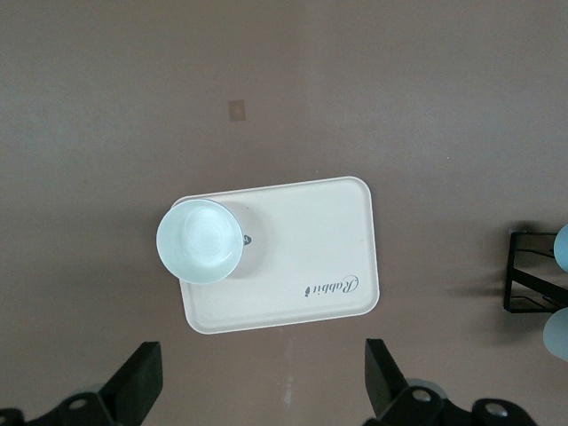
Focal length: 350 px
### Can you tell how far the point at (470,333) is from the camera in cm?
Approximately 56.0 cm

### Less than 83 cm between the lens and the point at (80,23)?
Yes

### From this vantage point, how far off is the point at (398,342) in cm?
Approximately 55.9 cm

